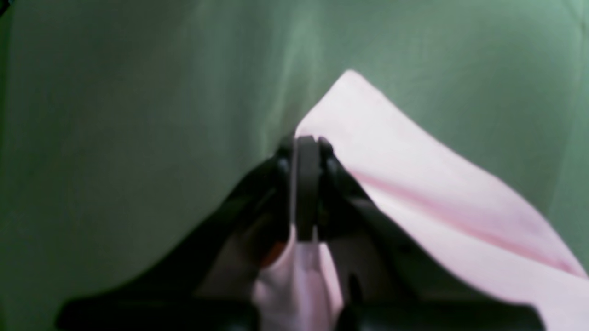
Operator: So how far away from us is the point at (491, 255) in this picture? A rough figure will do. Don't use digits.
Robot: Fifteen centimetres
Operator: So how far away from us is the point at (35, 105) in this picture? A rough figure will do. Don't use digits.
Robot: Twelve centimetres
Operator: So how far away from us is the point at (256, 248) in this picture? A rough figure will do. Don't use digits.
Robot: Eight centimetres
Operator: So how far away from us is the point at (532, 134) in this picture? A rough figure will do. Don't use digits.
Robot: Sixteen centimetres
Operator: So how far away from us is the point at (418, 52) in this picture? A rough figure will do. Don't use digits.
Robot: Sixteen centimetres
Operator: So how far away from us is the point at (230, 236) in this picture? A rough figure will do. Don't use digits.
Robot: Six centimetres
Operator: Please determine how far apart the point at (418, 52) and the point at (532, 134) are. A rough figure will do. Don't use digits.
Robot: Nine centimetres
